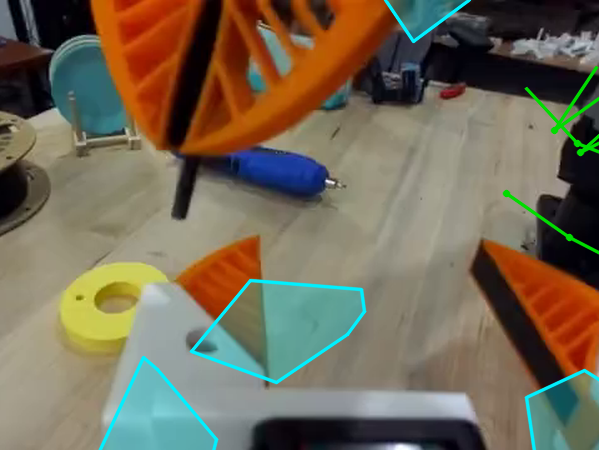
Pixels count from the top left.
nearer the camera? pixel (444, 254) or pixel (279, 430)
pixel (279, 430)
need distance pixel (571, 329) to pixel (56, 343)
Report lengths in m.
about 0.332 m
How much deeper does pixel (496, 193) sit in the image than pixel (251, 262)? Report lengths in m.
about 0.405 m
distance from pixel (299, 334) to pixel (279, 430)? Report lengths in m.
about 0.268 m
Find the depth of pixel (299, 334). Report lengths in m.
about 0.368 m
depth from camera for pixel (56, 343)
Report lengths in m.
about 0.335 m
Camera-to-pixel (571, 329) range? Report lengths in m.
about 0.188 m
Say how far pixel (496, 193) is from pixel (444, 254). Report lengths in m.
about 0.158 m
